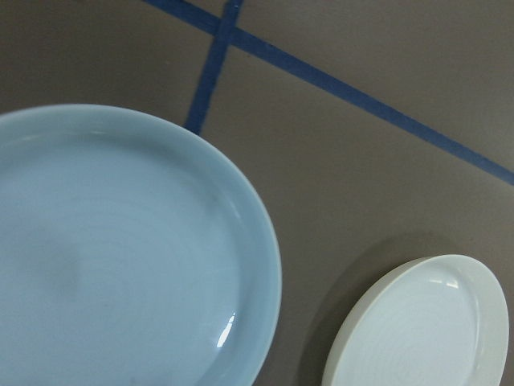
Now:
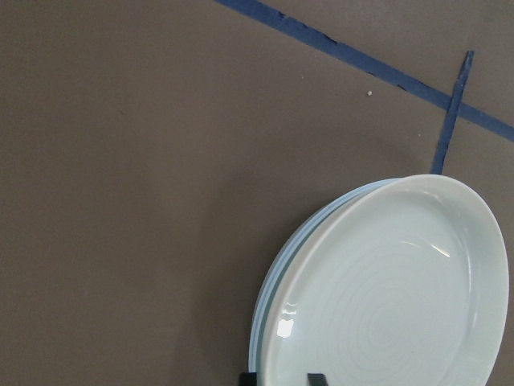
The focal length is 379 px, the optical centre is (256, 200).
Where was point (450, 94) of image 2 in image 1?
[218, 15]
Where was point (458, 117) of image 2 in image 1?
[231, 46]
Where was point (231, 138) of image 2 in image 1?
out of view
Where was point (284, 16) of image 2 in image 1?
out of view
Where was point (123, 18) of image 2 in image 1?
out of view
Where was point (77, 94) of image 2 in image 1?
out of view
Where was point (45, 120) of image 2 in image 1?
out of view
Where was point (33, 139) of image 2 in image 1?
out of view
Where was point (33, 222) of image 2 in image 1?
out of view
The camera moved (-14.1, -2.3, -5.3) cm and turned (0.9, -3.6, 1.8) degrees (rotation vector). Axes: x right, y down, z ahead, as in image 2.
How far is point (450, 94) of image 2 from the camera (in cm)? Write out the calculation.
Match in image 1: (218, 15)
Lens distortion: small
Without the rotation = (218, 15) rotated by (-0.9, 3.6, -1.8) degrees = (237, 24)
Disparity in x = 237 − 450 = -213 px
Pixels from centre = 237 − 256 = -19 px
Depth = (focal length × move right − pixels from centre × move ahead) ÷ disparity = (379 × (-14.1) − (-19) × (-5.3)) ÷ (-213) = (-5343.9 − 100.7) ÷ (-213) = -5444.6 ÷ (-213) = 25.6 cm
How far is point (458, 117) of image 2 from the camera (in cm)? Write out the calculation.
Match in image 1: (231, 46)
Lens distortion: small
Without the rotation = (231, 46) rotated by (-0.9, 3.6, -1.8) degrees = (250, 54)
Disparity in x = 250 − 458 = -208 px
Pixels from centre = 250 − 256 = -6 px
Depth = (focal length × move right − pixels from centre × move ahead) ÷ disparity = (379 × (-14.1) − (-6) × (-5.3)) ÷ (-208) = (-5343.9 − 31.8) ÷ (-208) = -5375.7 ÷ (-208) = 25.8 cm
